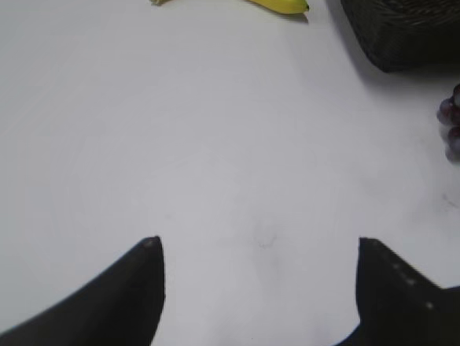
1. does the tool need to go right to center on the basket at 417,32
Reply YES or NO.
YES
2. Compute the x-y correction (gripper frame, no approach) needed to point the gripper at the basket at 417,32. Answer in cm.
Go 14.8 centimeters right and 5.9 centimeters up.
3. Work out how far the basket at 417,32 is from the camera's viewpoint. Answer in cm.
35.9 centimeters, roughly.
